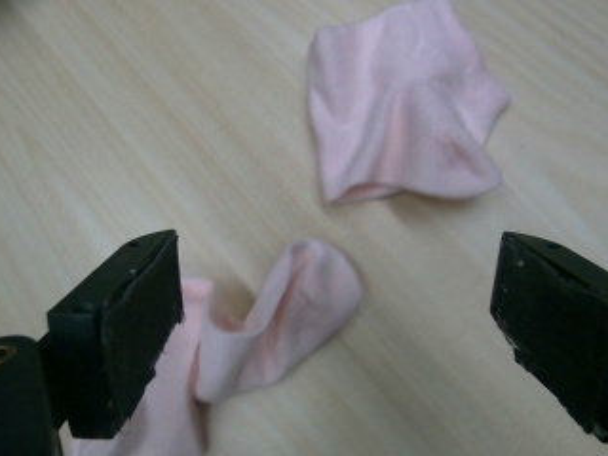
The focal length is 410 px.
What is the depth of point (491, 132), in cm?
18.8
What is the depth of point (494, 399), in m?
0.165
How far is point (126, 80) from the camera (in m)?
0.212
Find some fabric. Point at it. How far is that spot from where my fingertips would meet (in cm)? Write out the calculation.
Where the fingertips would meet: at (332, 251), depth ~ 11.2 cm
Fabric: at (407, 99), depth ~ 17.4 cm
Forward = object depth - fingertip depth = 17.4 - 11.2 = 6.2 cm
Right of the fingertips ~ 3.7 cm
Down from the fingertips ~ -6.0 cm
Distance = sqrt(forward**2 + right**2 + down**2) = sqrt(6.2**2 + 3.7**2 + (-6.0)**2) = 9.4 cm
